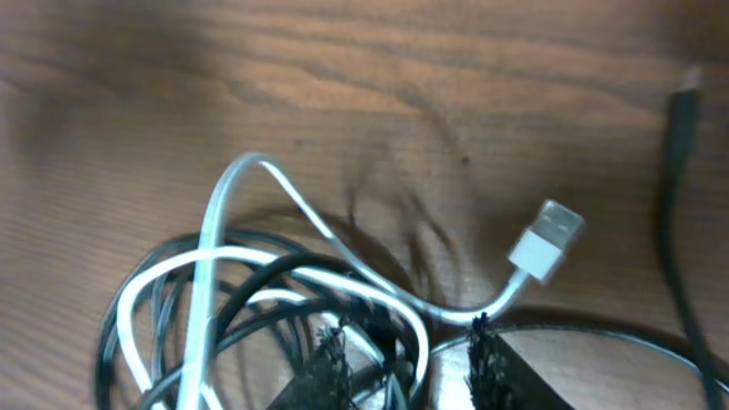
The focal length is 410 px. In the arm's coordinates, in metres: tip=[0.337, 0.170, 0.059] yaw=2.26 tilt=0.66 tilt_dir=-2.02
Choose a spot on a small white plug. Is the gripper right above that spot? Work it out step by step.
Small white plug: at (552, 234)
Going straight down, the gripper lands at: (394, 374)
Error right in the image ≈ 0.039 m
Error up in the image ≈ 0.040 m
Image right, in the arm's axes = (cos(yaw), sin(yaw)) = (cos(2.26), sin(2.26)) = (-0.636, 0.772)
Image up, in the arm's axes = (-sin(yaw), cos(yaw)) = (-0.772, -0.636)
Move = error right × image right + error up × image up = 0.039 × (-0.636, 0.772) + 0.040 × (-0.772, -0.636) = (-0.056, 0.005) m
Target = tip + move = (0.337, 0.170) + (-0.056, 0.005) = (0.281, 0.175) m
Distance to move = √((-0.056)² + 0.005²) = 0.056 m
Lined up (within 0.02 m)? 0.056 ≥ 0.02, so no
